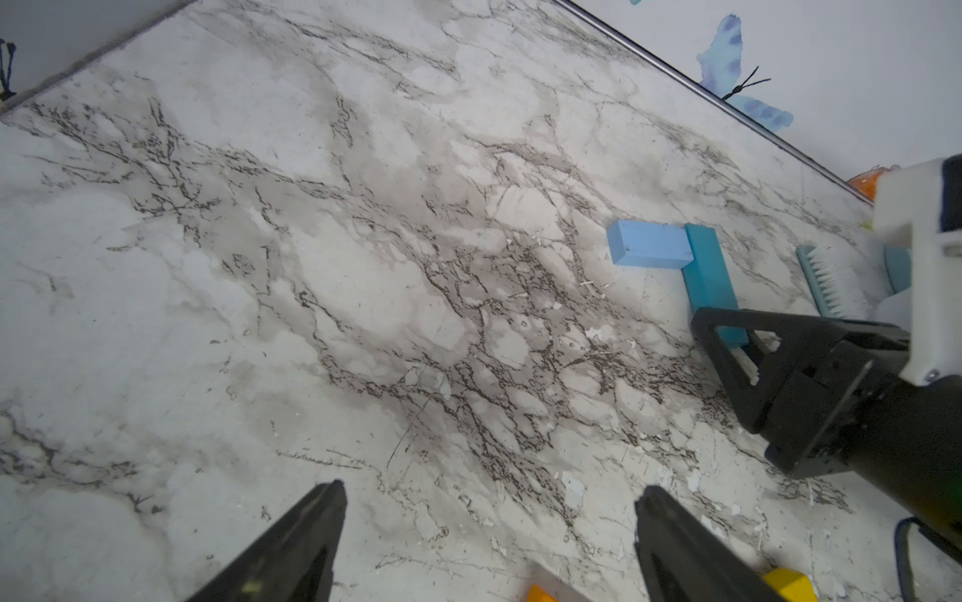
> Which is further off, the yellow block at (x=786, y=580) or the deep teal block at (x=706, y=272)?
the deep teal block
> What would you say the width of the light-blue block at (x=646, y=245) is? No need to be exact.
3 cm
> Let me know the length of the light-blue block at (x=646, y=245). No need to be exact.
6 cm
